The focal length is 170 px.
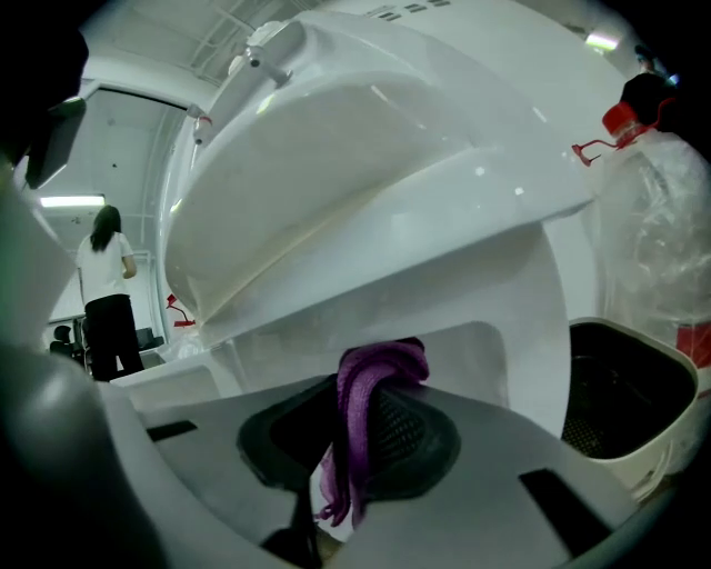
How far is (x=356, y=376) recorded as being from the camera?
8.7cm

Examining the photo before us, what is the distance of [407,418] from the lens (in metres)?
0.060

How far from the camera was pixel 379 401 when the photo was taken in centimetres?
8.1

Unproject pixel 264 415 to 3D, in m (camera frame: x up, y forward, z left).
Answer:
(-0.047, 0.050, 0.034)

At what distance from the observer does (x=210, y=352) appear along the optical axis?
15.3 centimetres

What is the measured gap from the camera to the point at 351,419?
8.3 cm

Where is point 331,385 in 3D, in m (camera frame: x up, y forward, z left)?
(-0.054, 0.087, 0.014)

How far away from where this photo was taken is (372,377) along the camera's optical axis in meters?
0.085

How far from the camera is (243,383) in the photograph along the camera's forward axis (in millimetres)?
159

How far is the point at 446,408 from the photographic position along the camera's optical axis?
0.055 m

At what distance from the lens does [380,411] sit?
0.267 feet

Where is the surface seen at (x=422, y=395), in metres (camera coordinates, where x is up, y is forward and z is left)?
(-0.050, 0.069, -0.031)
